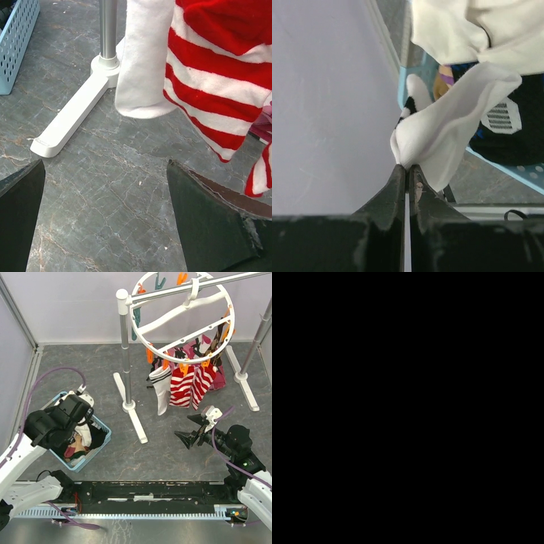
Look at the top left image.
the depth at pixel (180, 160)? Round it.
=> about 33 centimeters
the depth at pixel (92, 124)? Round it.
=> about 36 centimeters
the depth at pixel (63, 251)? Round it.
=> about 26 centimeters
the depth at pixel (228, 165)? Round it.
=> about 33 centimeters
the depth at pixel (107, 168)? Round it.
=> about 32 centimeters
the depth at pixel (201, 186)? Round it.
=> about 10 centimeters
